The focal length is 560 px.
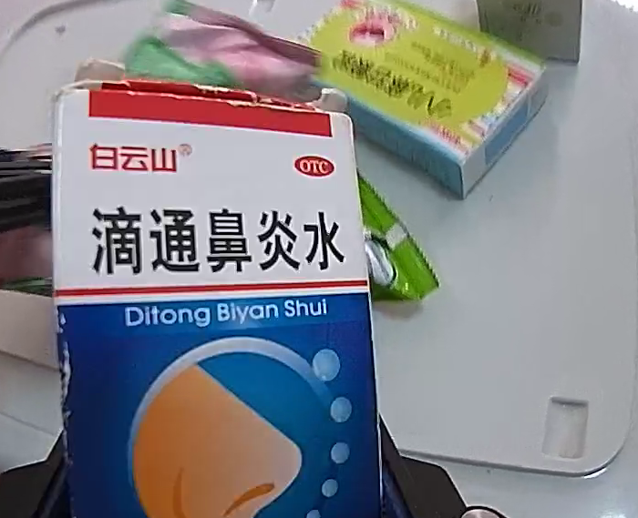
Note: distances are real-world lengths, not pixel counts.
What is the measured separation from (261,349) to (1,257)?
19.6 cm

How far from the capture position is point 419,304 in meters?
0.260

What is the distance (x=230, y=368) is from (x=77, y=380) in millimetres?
23

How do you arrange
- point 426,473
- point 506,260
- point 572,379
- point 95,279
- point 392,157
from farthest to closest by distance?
point 392,157, point 506,260, point 572,379, point 426,473, point 95,279

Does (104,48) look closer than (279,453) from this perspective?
No

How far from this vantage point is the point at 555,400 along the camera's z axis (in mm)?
221

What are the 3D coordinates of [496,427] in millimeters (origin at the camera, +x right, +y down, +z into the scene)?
(77, 70, 222)

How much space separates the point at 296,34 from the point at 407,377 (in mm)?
261

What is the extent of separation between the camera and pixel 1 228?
0.537 ft

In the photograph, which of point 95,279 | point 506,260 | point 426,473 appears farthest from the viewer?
point 506,260

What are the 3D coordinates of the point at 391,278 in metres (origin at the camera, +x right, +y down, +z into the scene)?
(0.031, 0.008, 0.238)

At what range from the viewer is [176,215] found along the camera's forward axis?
8.0cm

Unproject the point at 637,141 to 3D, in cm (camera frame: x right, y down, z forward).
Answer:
(18.2, -6.6, 27.4)

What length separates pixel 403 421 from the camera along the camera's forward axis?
0.233 meters

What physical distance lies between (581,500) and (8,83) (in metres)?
0.558

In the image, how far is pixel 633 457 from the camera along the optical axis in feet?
0.655

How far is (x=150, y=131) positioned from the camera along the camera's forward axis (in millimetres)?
80

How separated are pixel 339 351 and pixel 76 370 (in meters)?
0.043

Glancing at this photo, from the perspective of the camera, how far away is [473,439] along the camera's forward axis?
222 mm

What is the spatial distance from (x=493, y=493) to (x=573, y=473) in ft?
0.116

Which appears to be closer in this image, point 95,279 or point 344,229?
point 95,279

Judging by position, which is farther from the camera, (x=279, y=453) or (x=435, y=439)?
(x=435, y=439)

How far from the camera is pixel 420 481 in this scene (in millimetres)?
92
